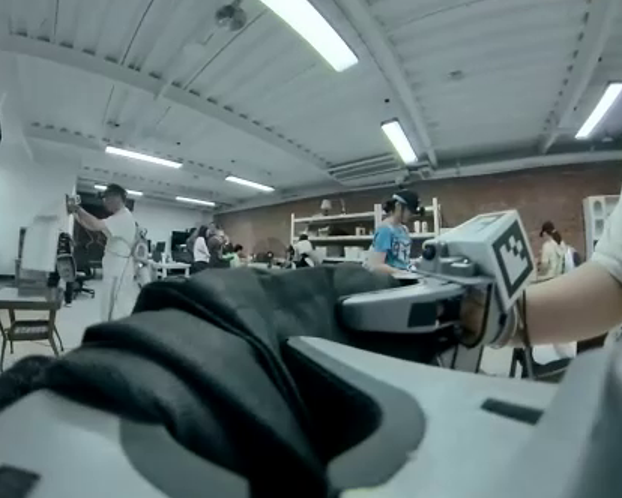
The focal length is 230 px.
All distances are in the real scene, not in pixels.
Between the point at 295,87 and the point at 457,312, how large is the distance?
2.667 m

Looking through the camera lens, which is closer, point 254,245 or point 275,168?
point 275,168

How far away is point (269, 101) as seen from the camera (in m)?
2.342

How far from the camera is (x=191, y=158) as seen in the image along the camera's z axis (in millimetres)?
3745

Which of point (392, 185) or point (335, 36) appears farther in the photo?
point (392, 185)

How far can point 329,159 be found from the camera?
4.246 metres

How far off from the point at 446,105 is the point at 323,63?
1.661m

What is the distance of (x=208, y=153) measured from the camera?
3.579 m

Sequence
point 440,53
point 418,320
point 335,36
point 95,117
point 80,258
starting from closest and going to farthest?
point 418,320
point 335,36
point 440,53
point 95,117
point 80,258

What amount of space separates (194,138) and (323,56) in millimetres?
2617

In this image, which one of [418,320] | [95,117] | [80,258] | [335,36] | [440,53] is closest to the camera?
[418,320]

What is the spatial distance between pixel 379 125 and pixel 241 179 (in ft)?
8.765

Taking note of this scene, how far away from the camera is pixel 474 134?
114.48 inches

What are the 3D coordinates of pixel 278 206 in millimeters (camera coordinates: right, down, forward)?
(-723, -974, 5027)

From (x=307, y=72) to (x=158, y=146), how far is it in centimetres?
289.6

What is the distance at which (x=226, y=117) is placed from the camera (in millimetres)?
2399

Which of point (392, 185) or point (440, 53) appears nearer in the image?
point (440, 53)

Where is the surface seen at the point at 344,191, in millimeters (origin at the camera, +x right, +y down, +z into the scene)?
(722, -1194, 4641)

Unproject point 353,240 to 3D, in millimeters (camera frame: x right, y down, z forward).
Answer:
(831, -154, 4410)

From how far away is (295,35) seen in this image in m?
1.412

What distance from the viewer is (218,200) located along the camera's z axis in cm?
482.6

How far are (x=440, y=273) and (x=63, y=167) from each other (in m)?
5.590

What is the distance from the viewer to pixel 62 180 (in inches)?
102.94
